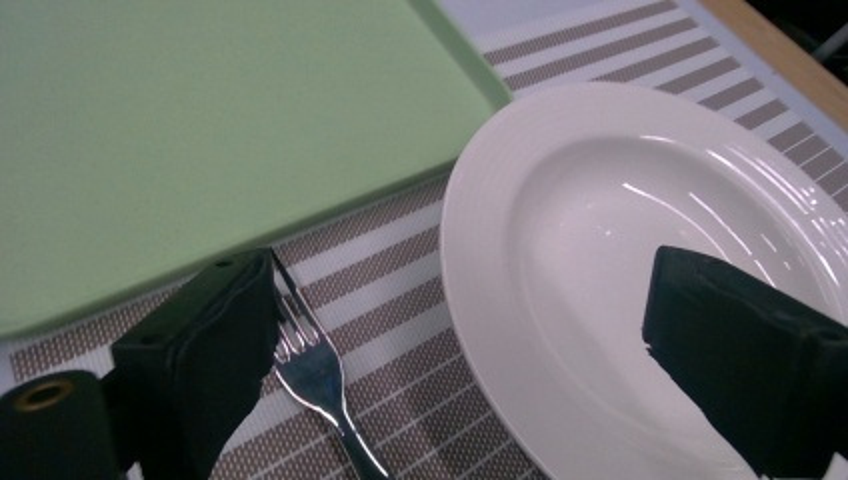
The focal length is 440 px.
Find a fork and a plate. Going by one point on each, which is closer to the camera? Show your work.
Fork: at (307, 363), depth ≈ 17.1 cm
Plate: at (605, 173), depth ≈ 22.8 cm
Comparison: 17.1 < 22.8
Closer to the camera: fork
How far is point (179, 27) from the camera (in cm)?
23.6
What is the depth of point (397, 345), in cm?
18.3
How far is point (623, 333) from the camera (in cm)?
19.8
